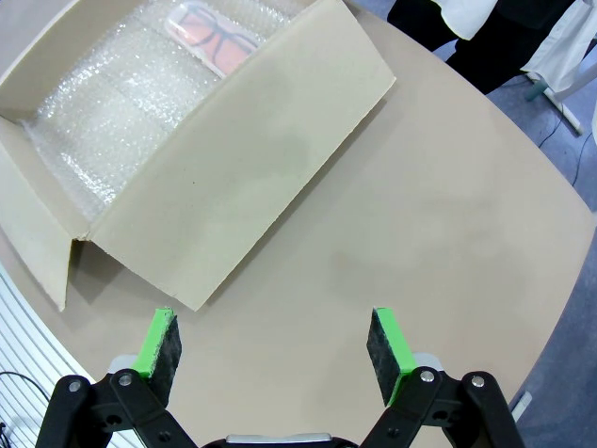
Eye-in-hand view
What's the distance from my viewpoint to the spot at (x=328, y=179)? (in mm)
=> Approx. 363 millimeters
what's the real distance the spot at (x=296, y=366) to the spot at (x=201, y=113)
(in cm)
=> Approx. 26.3 centimeters
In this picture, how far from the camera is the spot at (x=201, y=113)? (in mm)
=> Approx. 271 millimeters
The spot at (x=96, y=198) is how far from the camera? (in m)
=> Approx. 0.326 meters
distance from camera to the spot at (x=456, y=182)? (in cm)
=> Approx. 37.0 centimeters
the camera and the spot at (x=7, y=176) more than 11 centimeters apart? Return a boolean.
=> True
